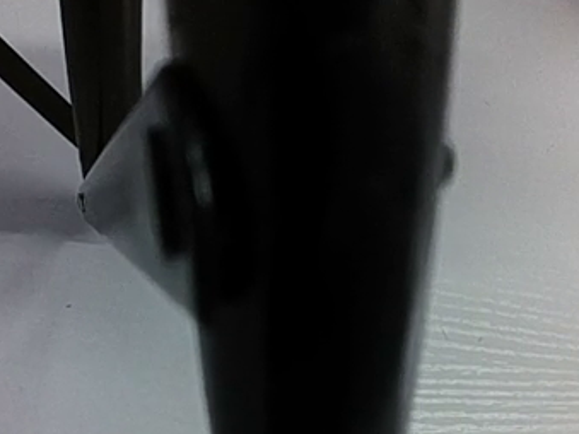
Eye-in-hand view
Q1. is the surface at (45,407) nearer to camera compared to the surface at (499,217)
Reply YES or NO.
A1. YES

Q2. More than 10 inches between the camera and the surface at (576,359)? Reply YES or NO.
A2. NO

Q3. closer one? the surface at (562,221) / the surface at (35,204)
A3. the surface at (35,204)

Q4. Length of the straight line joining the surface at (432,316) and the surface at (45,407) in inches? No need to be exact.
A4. 5 inches

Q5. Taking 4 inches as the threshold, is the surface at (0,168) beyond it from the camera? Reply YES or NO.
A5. YES

